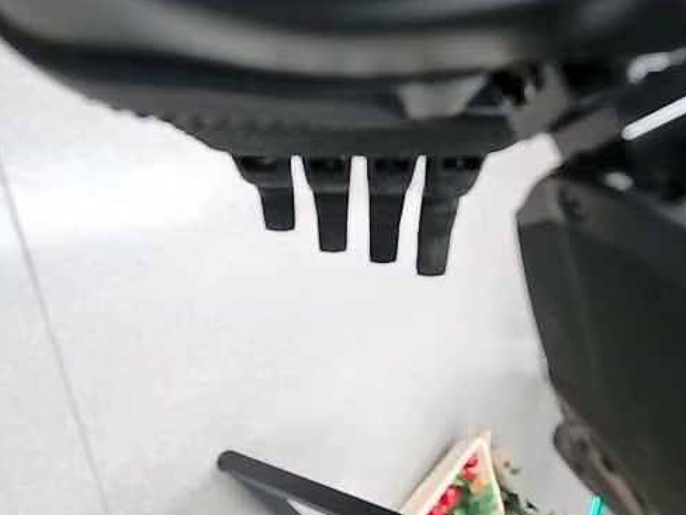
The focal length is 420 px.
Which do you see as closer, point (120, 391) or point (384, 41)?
point (384, 41)

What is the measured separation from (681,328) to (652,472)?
0.109ft

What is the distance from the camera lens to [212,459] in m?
0.622

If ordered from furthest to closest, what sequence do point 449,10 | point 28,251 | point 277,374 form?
point 277,374, point 28,251, point 449,10

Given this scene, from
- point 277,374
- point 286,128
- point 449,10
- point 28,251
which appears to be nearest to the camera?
point 449,10

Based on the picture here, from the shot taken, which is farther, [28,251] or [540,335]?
[28,251]

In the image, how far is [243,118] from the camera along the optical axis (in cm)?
6.6

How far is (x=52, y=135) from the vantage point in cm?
52.0

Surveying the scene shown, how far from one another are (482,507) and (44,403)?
1085 mm

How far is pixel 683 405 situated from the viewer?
0.066 m

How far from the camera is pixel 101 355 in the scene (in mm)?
527

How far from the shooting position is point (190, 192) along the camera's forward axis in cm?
65.3

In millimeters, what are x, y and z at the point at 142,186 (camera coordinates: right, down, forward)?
(-272, -96, 597)

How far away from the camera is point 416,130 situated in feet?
0.229

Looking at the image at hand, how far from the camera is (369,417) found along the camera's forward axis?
0.927m

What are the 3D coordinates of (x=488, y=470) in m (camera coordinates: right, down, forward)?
(0.443, 0.643, 1.232)

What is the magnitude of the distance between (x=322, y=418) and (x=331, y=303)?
23.1 centimetres

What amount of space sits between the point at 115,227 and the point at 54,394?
0.700 feet

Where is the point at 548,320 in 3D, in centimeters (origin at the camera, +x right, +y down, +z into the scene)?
(4.2, 1.3, 8.5)

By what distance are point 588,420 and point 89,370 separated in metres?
0.568

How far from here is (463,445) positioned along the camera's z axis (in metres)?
1.248

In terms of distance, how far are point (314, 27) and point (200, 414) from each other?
2.153ft

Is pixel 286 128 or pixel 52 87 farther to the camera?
pixel 52 87
